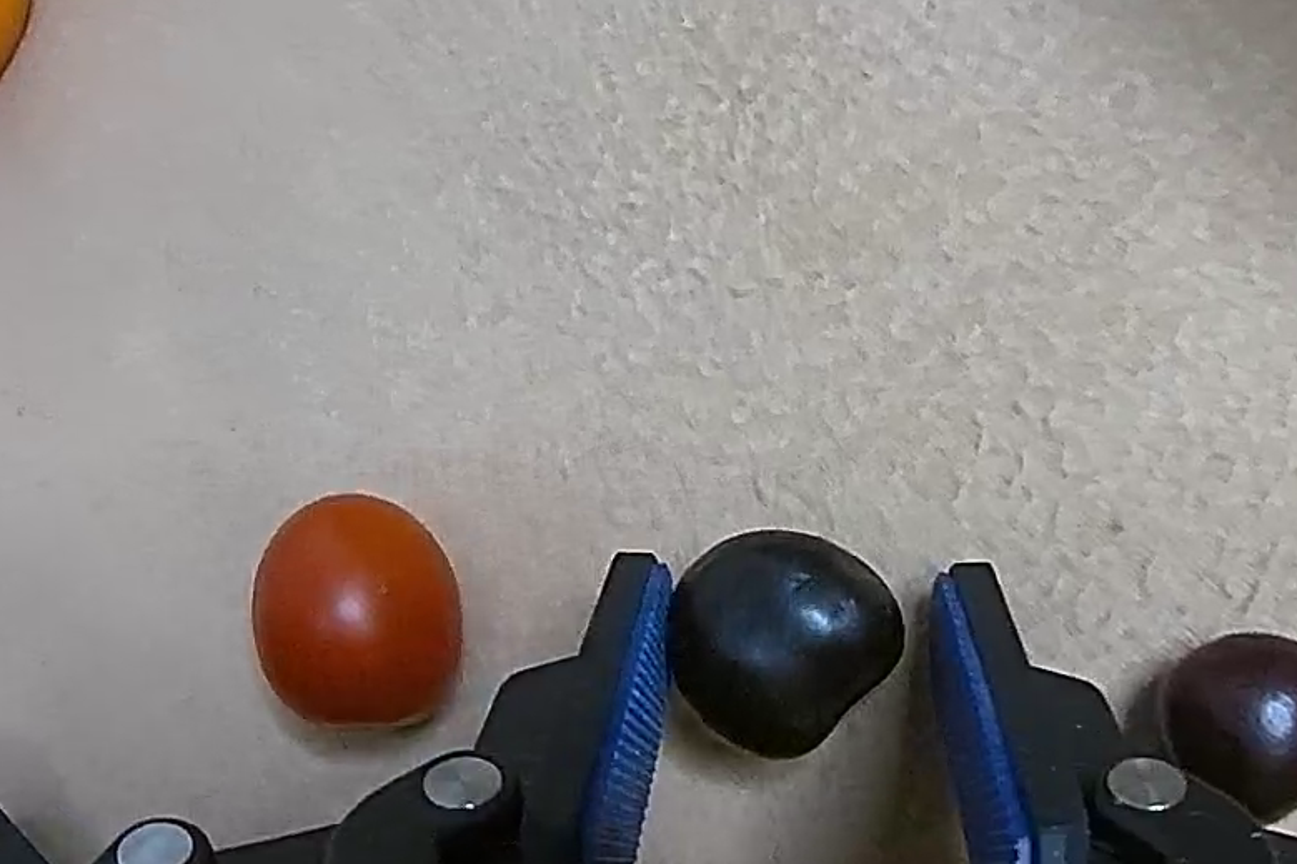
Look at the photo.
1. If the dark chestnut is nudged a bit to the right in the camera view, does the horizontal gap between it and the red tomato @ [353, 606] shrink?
no
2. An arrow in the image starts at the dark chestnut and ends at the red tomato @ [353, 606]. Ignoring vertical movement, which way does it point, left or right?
left
